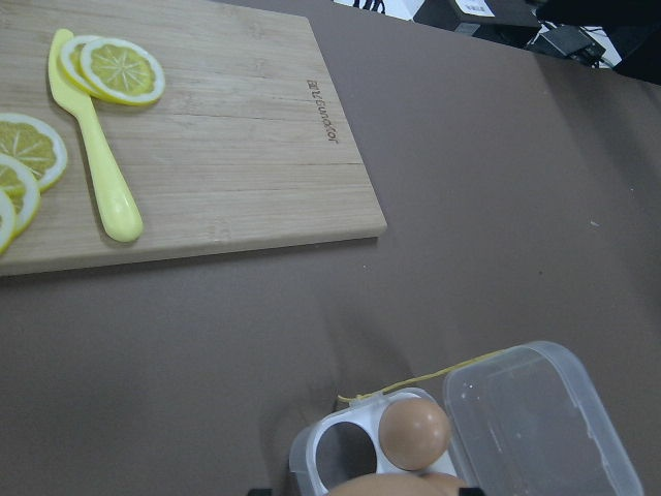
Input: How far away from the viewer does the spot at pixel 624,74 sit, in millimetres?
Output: Approximately 864 mm
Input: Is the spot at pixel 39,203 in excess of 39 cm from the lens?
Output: No
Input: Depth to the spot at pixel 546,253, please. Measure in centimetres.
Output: Approximately 50.8 cm
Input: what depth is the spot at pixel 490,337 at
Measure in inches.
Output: Approximately 16.4 in
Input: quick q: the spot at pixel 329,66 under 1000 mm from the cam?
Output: Yes
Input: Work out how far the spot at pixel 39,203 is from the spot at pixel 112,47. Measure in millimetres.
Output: Approximately 136 mm
